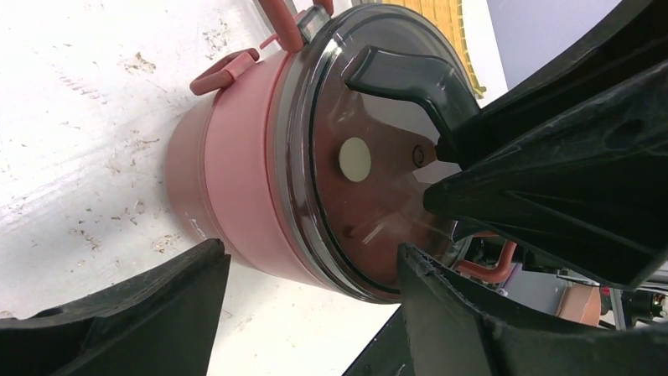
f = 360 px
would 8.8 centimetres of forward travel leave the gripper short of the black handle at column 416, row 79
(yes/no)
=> no
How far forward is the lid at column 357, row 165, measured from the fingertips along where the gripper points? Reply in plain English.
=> Measured along the approach axis, the fingertips are short of the lid at column 357, row 165 by 2.9 centimetres.
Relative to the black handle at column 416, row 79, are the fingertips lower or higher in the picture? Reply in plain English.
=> In the picture, the fingertips appear lower than the black handle at column 416, row 79.
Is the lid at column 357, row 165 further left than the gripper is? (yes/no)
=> no
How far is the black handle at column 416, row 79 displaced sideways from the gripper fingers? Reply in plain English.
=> The side offset from the fingertips to the black handle at column 416, row 79 works out to 4.0 centimetres to the right.
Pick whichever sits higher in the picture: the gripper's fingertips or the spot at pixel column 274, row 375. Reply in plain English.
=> The gripper's fingertips are higher in the picture.
